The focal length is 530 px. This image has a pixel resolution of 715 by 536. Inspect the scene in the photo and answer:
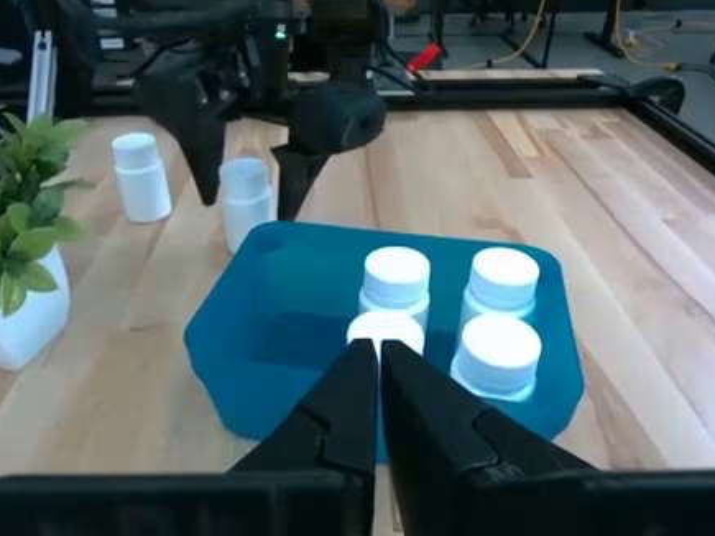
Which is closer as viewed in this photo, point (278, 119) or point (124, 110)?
point (278, 119)

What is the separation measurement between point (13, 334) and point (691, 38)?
16.618 ft

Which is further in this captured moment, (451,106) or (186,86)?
(451,106)

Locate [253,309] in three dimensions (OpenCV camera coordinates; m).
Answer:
(-0.065, 0.026, 0.330)

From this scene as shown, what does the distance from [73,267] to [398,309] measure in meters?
0.287

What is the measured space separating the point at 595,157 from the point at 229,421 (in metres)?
0.498

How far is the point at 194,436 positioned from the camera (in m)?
0.288

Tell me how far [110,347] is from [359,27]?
0.277m

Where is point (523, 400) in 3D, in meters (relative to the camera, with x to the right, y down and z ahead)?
(0.070, 0.056, 0.230)

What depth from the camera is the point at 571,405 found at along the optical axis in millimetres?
227

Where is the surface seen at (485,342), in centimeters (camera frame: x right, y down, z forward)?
(5.6, 3.3, 23.9)

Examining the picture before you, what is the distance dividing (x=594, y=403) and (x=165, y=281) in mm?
304

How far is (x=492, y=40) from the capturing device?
13.717 ft

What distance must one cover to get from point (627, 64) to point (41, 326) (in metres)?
4.063

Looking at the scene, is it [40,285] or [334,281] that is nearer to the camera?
[40,285]

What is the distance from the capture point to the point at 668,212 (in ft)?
1.622

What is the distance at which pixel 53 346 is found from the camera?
0.341 metres

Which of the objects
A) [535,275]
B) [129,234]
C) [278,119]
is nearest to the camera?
[535,275]

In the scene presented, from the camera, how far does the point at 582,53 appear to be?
12.606 feet

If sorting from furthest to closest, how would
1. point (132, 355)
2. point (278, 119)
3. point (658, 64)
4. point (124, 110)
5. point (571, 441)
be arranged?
point (658, 64) → point (124, 110) → point (278, 119) → point (132, 355) → point (571, 441)

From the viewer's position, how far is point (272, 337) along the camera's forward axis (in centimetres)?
34.9

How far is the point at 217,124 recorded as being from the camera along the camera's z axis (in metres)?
0.406

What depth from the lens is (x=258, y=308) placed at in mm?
338
